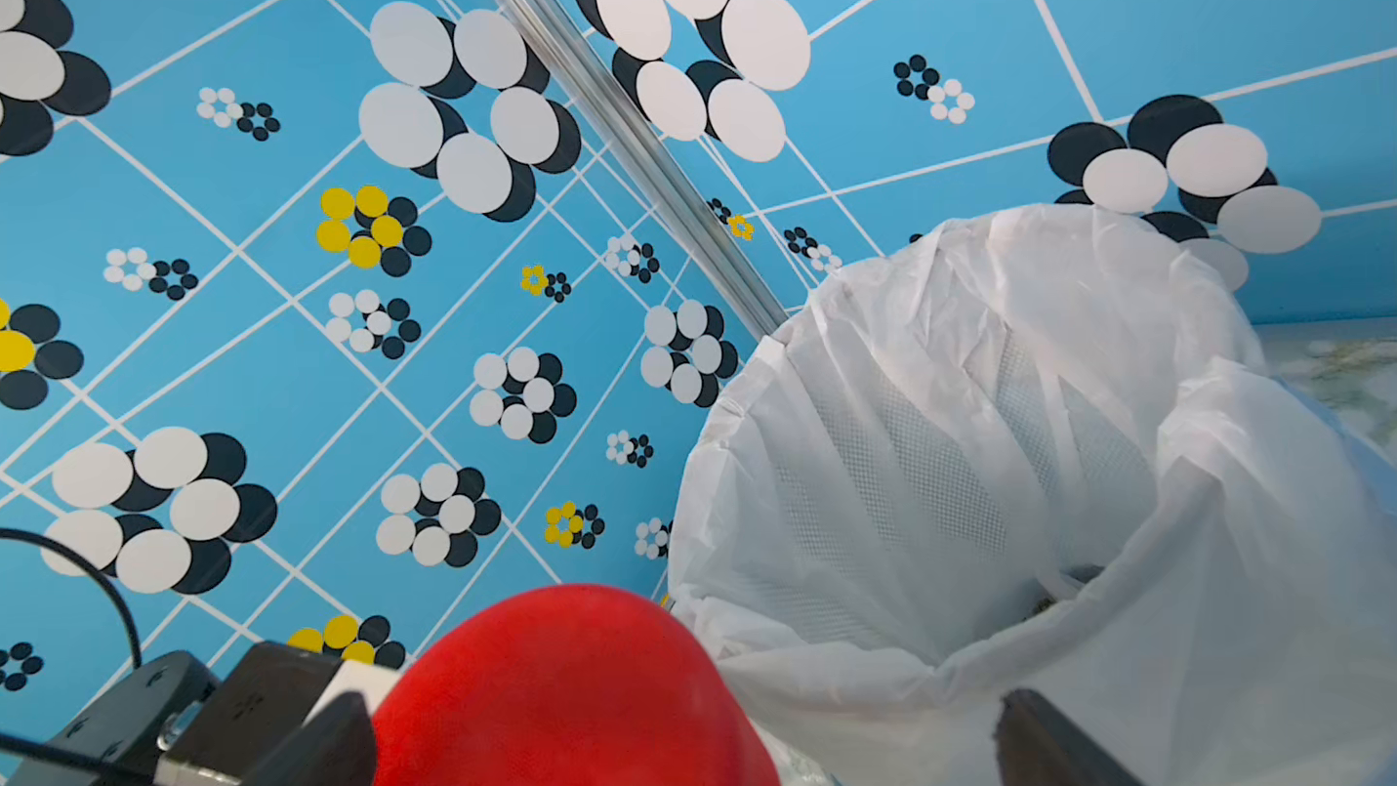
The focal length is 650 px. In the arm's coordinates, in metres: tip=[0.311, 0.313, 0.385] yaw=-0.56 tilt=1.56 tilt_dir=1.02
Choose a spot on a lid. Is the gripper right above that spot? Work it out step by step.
Lid: pixel (577, 778)
Where the gripper would land: (672, 728)
Gap right in the image ≈ -0.010 m
Gap up in the image ≈ -0.006 m
Image right, in the arm's axes = (cos(yaw), sin(yaw)) = (cos(-0.56), sin(-0.56)) = (0.847, -0.531)
Image up, in the arm's axes = (-sin(yaw), cos(yaw)) = (0.531, 0.847)
Move = gap right * image right + gap up * image up = -0.010 * (0.847, -0.531) + (-0.006) * (0.531, 0.847) = (-0.012, 0.000) m
Goal = tip + move = (0.311, 0.313) + (-0.012, 0.000) = (0.299, 0.313) m
Distance to move = sqrt((-0.012)^2 + 0.000^2) = 0.012 m
Lined up (within 0.02 m)? 0.012 < 0.02, so yes
